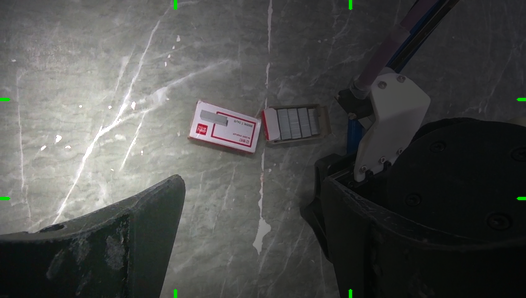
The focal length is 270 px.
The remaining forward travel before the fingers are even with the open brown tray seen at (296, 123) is 0.142 m.
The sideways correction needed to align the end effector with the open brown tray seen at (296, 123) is 0.045 m to the right.
